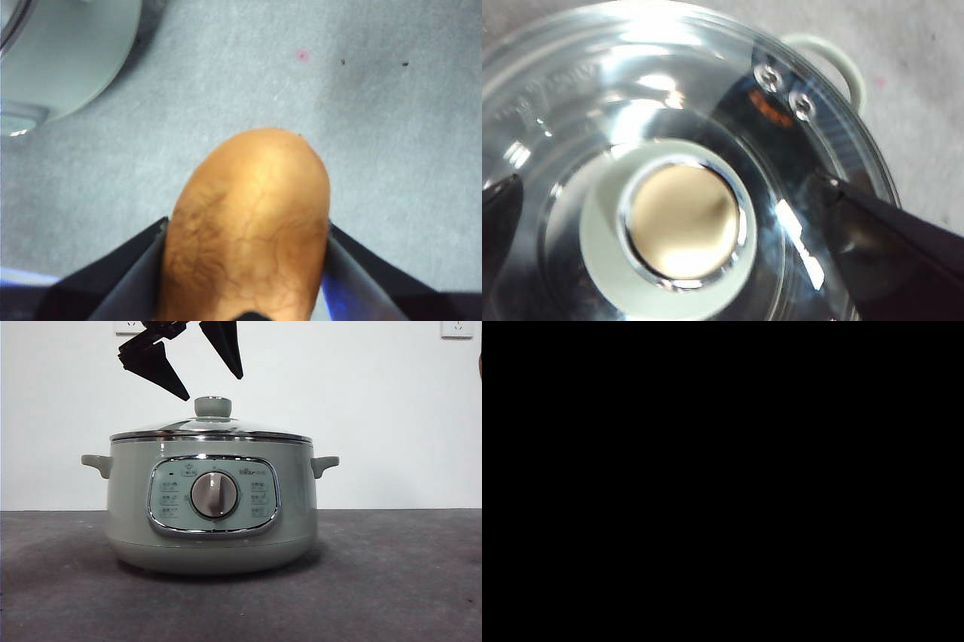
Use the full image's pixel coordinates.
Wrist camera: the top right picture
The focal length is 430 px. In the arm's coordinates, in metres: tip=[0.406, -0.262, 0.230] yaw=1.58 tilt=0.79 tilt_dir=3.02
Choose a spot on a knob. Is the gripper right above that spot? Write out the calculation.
Knob: pixel (675, 226)
Spot straight below the gripper: (660, 199)
Gap right in the image: about 0.006 m
Gap up in the image: about -0.009 m
Image right, in the arm's axes = (cos(yaw), sin(yaw)) = (cos(1.58), sin(1.58)) = (-0.009, 1.000)
Image up, in the arm's axes = (-sin(yaw), cos(yaw)) = (-1.000, -0.009)
Move = gap right * image right + gap up * image up = 0.006 * (-0.009, 1.000) + (-0.009) * (-1.000, -0.009) = (0.009, 0.006) m
Goal = tip + move = (0.406, -0.262) + (0.009, 0.006) = (0.415, -0.256) m
Distance to move = sqrt(0.009^2 + 0.006^2) = 0.011 m
Lined up (within 0.02 m)? 0.011 < 0.02, so yes
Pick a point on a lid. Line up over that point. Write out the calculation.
Lid: pixel (548, 117)
Spot straight below the gripper: (660, 199)
Gap right in the image: about -0.056 m
Gap up in the image: about 0.064 m
Image right, in the arm's axes = (cos(yaw), sin(yaw)) = (cos(1.58), sin(1.58)) = (-0.009, 1.000)
Image up, in the arm's axes = (-sin(yaw), cos(yaw)) = (-1.000, -0.009)
Move = gap right * image right + gap up * image up = -0.056 * (-0.009, 1.000) + 0.064 * (-1.000, -0.009) = (-0.063, -0.057) m
Goal = tip + move = (0.406, -0.262) + (-0.063, -0.057) = (0.343, -0.319) m
Distance to move = sqrt((-0.063)^2 + (-0.057)^2) = 0.085 m
Lined up already (within 0.02 m)? 0.085 >= 0.02, so no
